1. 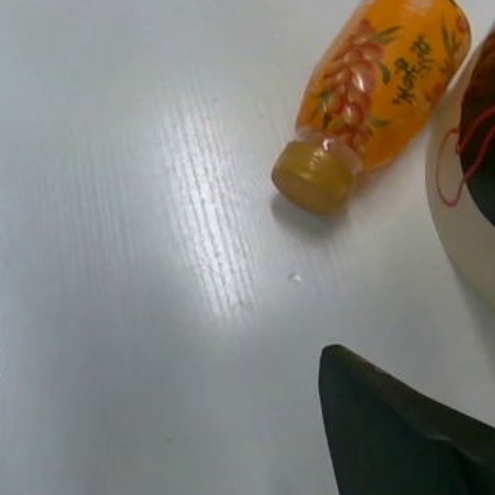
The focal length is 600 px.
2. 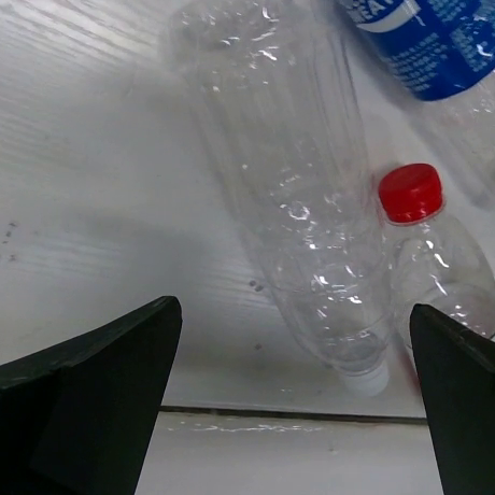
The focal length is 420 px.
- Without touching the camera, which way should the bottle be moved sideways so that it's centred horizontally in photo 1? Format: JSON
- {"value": "left"}
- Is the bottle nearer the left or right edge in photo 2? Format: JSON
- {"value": "right"}
